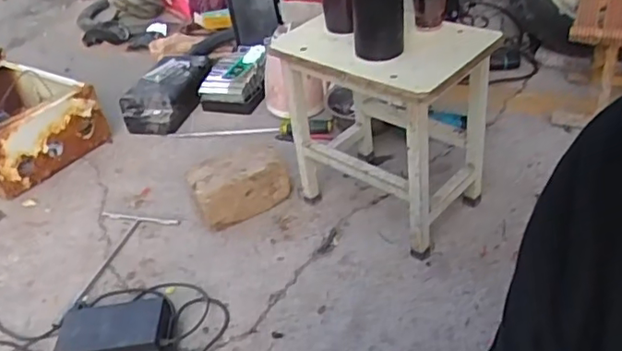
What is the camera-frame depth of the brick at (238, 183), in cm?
122.9
